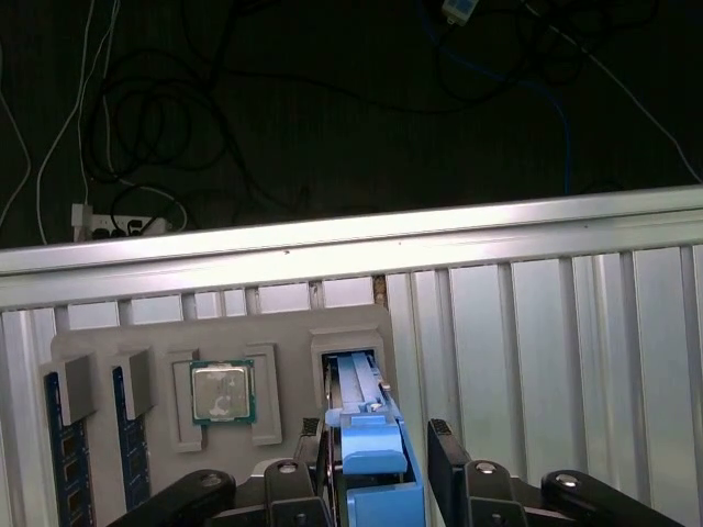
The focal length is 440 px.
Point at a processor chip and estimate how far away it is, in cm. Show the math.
Position in the image: (223, 384)
Opposite edges: (221, 362), (223, 422)
Span in the image = sqrt((223 - 221)^2 + (422 - 362)^2) = 60 px
True span ≈ 3.5 cm
Depth = focal length * true span / span in the image = 440 * 3.5 / 60 = 25.7 cm
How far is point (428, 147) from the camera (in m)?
1.104
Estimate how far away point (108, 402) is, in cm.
26.1
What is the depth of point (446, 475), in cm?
11.6
